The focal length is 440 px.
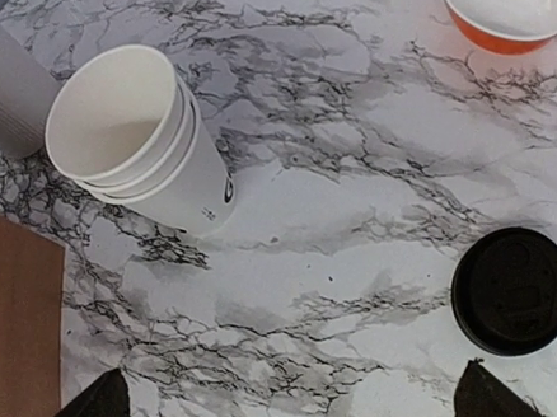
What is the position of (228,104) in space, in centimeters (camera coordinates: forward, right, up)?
(38.8, -4.6, 9.3)

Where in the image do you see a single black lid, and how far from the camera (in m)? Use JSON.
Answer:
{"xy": [513, 290], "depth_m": 0.256}

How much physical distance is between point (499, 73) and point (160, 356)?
14.43 inches

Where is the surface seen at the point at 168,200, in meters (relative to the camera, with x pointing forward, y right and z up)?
(0.261, -0.066, 0.005)

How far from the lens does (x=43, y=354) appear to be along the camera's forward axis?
32.2cm

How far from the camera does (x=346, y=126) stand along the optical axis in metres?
0.353

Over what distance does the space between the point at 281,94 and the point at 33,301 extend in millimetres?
279

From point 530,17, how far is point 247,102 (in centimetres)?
27.3

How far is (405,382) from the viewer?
277 millimetres

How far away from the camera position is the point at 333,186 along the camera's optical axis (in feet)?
1.109

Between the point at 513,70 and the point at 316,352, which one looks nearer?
the point at 316,352

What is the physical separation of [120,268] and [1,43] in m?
0.243

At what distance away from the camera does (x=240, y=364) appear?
1.008ft

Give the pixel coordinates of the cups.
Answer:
(140, 144)

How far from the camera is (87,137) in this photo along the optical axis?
0.859 ft

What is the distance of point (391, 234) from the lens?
0.314 m

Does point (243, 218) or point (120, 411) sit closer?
point (120, 411)

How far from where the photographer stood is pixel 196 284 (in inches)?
13.25

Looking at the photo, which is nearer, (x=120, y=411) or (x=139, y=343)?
(x=120, y=411)
